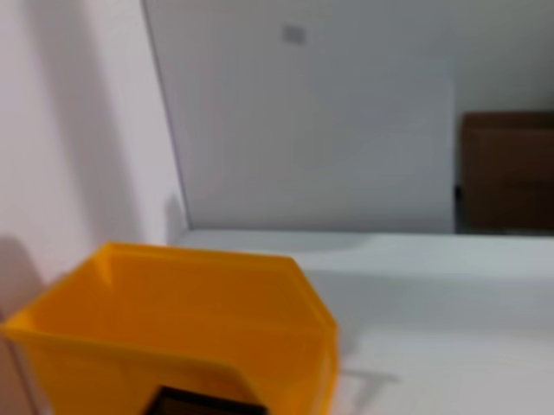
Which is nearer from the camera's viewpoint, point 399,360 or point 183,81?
point 399,360

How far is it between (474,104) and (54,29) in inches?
85.50

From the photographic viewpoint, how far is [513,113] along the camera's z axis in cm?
229.4

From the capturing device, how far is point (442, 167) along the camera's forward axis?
2.378ft

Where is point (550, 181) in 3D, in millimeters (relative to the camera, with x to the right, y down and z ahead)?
(1122, -117, 2138)

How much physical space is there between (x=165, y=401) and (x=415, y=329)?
29.0 centimetres

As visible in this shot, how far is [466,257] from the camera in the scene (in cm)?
64.3

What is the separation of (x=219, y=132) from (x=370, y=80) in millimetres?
218

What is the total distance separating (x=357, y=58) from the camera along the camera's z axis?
2.235 ft

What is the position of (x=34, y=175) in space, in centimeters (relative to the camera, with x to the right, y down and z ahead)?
(-21.2, -3.1, 47.5)

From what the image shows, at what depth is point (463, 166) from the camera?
7.109 ft

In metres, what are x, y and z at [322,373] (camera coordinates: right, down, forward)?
(0.039, 0.124, 0.400)

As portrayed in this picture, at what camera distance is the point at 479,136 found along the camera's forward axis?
209.4 cm

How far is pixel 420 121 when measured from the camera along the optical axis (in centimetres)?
70.4

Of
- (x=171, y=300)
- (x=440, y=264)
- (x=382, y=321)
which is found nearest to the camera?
(x=171, y=300)

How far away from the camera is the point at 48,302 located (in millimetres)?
409

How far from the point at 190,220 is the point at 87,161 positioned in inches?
10.60

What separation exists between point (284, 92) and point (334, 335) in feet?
1.259

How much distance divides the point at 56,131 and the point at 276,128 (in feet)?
1.020

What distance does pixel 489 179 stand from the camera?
2161mm

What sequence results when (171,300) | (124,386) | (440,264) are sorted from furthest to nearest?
(440,264)
(171,300)
(124,386)

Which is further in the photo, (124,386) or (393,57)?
(393,57)

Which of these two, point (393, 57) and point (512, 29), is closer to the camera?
point (393, 57)
